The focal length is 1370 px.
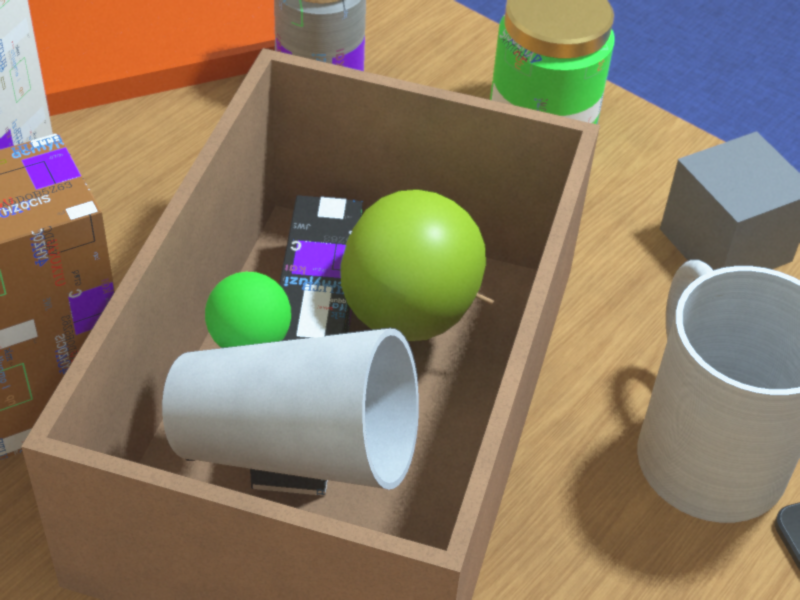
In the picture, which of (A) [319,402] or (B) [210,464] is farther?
(B) [210,464]

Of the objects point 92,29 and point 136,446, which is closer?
point 136,446

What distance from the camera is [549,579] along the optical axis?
706 mm

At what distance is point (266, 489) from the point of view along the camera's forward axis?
73.0 cm

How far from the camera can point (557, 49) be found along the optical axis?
33.74 inches

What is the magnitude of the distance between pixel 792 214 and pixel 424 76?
28.6 cm

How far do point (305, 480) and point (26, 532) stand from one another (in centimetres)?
14.7

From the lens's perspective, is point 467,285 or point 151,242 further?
point 467,285

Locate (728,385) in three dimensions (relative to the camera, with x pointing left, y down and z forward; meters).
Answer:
(-0.157, 0.041, 0.657)

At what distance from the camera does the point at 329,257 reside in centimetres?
78.9

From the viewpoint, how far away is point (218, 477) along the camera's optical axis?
2.414ft

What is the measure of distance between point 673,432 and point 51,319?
1.055 feet

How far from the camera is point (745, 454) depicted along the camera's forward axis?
27.11 inches

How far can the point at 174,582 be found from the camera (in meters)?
0.651

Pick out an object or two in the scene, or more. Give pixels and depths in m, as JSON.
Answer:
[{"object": "cube", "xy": [735, 206], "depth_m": 0.812}, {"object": "mug", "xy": [716, 418], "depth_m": 0.676}]

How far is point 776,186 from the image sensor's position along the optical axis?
2.708ft

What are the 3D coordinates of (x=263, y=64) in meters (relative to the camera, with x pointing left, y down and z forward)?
(0.078, -0.135, 0.787)

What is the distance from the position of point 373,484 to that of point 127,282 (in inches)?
6.27
